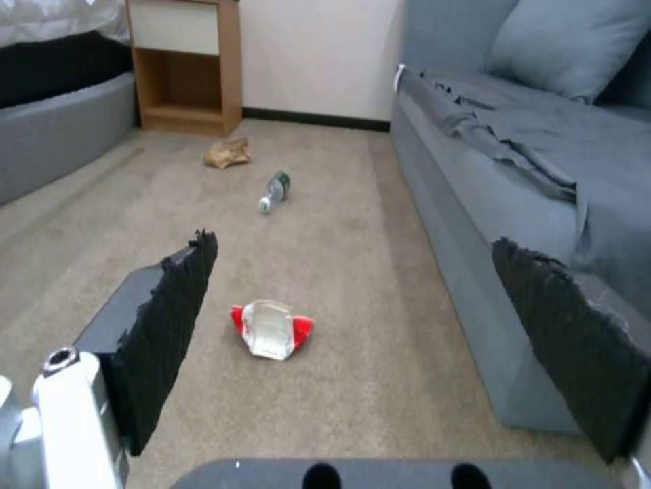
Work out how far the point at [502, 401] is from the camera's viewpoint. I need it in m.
roughly 0.543 metres

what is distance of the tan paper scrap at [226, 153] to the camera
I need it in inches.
roughly 50.5 inches

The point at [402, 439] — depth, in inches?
roughly 20.6 inches

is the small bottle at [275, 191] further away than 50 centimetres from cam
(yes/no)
yes

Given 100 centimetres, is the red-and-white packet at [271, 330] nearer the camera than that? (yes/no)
yes

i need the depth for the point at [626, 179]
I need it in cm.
roughly 45.7 centimetres

